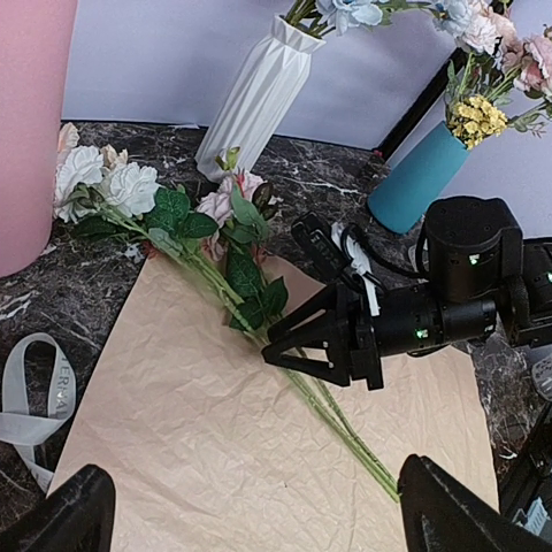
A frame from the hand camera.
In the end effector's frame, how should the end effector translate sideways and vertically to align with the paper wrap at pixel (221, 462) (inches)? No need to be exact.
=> 1 in left, 7 in down.
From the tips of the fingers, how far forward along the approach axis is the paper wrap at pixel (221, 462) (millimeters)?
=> Approximately 155 mm.
